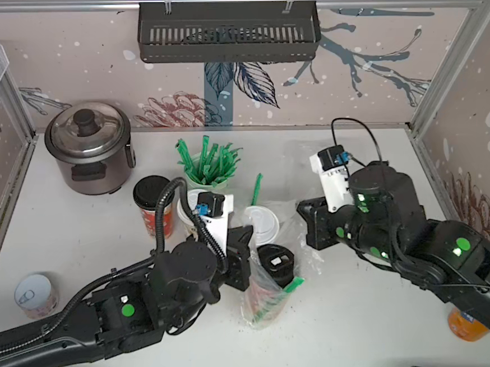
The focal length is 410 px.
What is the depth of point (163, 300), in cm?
48.9
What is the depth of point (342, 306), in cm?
88.4
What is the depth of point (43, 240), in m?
1.011
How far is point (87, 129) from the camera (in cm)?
97.3
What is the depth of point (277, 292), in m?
0.665
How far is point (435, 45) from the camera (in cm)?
106.3
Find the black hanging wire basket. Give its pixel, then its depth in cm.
(236, 31), 108.1 cm
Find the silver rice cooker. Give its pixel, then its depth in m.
(91, 149), 0.939 m
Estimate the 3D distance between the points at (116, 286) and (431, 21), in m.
0.971
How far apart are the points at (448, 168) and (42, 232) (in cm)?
109.1
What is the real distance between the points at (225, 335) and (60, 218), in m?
0.517
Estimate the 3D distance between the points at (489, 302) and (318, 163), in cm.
26.6
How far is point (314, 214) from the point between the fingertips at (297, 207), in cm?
11.1
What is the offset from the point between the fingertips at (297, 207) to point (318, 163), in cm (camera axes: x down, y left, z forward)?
-7.6, -1.0, -8.9
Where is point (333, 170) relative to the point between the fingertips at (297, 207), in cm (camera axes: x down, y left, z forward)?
-6.5, -2.4, -11.6
